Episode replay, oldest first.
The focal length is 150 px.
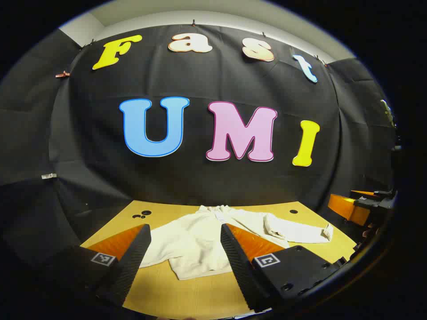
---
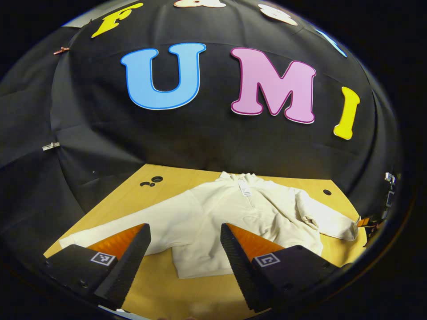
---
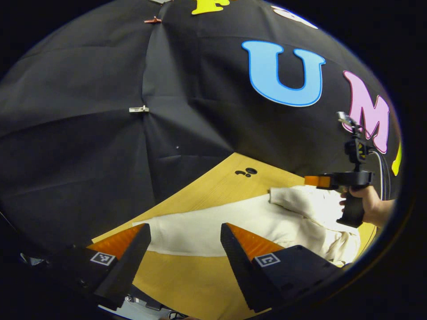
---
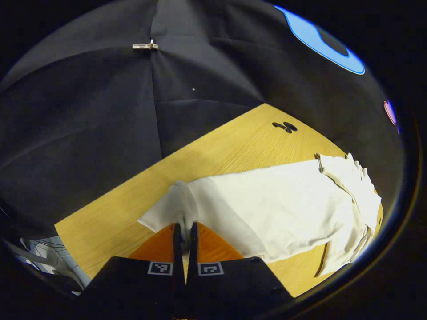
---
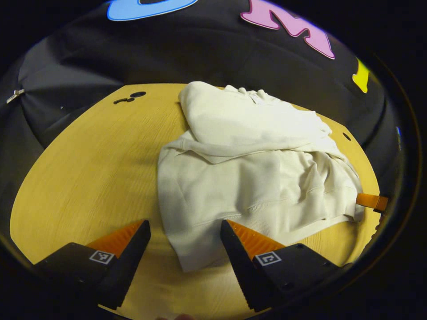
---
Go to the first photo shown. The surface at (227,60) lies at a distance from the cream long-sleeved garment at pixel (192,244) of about 95.0 centimetres.
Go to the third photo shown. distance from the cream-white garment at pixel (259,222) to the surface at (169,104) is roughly 67.8 centimetres
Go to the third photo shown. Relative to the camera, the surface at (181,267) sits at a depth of 21.0 centimetres.
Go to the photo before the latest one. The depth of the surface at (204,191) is 18.9 centimetres.
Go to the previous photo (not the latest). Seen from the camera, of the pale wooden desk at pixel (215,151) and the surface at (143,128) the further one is the surface at (143,128).
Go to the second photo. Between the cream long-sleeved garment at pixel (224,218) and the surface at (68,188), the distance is 79.1 centimetres.
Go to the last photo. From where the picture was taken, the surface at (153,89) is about 39.7 centimetres away.
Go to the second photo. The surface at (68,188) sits 44.0 centimetres from the camera.
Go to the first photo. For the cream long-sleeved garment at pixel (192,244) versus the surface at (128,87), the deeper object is the surface at (128,87).
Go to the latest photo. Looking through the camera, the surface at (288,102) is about 46.7 centimetres away.
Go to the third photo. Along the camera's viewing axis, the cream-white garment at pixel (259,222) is 34.2 centimetres out.
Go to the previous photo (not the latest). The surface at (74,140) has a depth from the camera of 31.5 centimetres.
